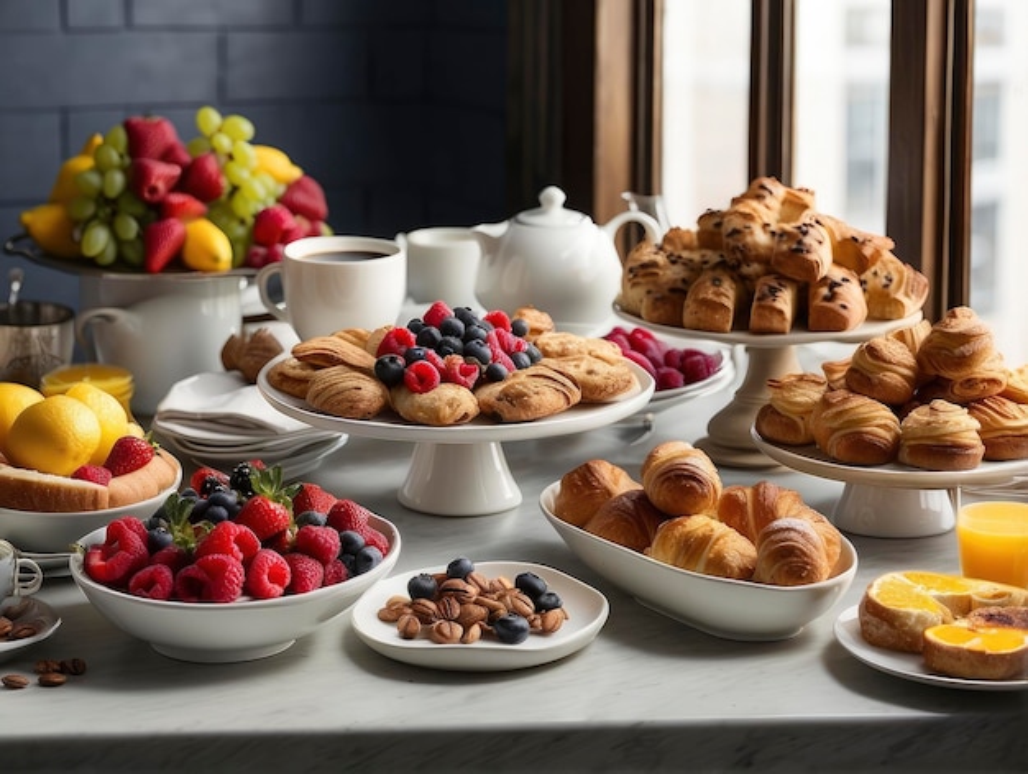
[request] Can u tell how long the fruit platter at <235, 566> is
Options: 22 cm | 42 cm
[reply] 22 cm
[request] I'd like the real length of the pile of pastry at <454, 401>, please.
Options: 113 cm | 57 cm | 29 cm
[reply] 29 cm
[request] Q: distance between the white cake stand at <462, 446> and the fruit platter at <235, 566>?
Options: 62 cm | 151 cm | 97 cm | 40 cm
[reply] 40 cm
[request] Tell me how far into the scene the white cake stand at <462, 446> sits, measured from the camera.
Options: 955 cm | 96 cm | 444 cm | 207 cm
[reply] 207 cm
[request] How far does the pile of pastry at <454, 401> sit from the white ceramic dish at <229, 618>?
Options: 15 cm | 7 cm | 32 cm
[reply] 32 cm
